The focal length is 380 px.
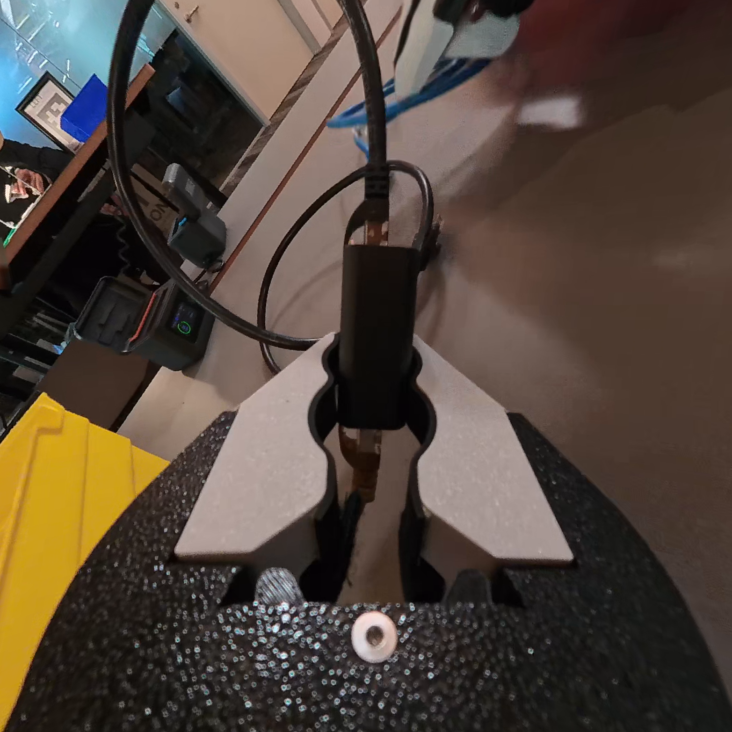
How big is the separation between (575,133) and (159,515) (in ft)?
0.84

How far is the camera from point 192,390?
340mm

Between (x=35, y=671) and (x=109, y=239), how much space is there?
69.08 inches

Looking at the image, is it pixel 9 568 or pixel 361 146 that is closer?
pixel 9 568

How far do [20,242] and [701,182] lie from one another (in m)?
1.65

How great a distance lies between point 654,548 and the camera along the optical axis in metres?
0.11

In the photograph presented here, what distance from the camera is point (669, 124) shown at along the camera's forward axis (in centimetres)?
17.2

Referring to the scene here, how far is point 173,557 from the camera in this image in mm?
62

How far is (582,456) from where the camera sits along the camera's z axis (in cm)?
12.9

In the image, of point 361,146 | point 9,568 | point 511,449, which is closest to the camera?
point 511,449

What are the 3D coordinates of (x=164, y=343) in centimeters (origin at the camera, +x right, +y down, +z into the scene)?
(-17.9, -1.9, 33.7)

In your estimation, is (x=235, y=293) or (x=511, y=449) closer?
(x=511, y=449)

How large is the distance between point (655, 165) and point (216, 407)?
11.99 inches

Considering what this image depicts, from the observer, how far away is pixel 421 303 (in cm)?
21.5

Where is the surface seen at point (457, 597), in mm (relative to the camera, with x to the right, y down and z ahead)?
(14, 35, 56)

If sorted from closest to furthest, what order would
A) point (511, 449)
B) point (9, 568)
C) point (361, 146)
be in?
point (511, 449)
point (9, 568)
point (361, 146)

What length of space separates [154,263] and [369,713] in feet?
6.19

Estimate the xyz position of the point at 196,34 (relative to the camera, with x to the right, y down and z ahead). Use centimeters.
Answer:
(-141.8, -275.6, 323.5)

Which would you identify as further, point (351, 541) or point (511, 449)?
point (351, 541)

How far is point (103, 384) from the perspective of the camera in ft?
1.55

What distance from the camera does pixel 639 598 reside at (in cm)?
5.6

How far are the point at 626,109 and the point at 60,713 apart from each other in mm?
280

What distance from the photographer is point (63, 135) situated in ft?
6.44
